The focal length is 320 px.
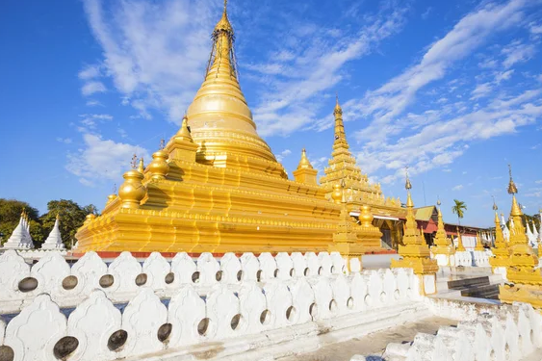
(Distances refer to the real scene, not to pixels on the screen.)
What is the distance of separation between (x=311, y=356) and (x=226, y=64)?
1925cm

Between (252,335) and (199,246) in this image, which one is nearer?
(252,335)

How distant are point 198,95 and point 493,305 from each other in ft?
53.9

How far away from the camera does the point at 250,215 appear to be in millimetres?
12433

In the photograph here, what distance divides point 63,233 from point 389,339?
5259cm

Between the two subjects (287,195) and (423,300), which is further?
(287,195)

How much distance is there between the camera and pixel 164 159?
11.7 m

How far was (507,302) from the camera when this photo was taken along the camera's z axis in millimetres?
5581

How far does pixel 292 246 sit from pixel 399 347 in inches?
409

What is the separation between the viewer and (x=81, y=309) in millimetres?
2794

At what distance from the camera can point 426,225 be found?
35645mm

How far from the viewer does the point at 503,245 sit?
1295 cm

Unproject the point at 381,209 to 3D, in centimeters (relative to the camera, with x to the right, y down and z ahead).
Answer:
(1047, 274, 3033)

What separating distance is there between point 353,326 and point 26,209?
64.0 meters

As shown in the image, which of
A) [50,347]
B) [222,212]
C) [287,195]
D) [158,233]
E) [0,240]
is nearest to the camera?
[50,347]

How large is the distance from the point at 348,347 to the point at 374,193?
2968 cm

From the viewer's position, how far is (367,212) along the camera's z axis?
53.8 feet

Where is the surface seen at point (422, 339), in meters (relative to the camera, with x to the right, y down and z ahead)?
(1.16, 1.22, 2.46)

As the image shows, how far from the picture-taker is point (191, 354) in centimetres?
320

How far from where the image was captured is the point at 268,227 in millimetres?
11908

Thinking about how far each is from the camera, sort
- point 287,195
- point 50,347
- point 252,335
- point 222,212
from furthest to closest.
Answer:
1. point 287,195
2. point 222,212
3. point 252,335
4. point 50,347

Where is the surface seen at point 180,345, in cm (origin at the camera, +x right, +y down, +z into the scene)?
(-95, 172, 331)
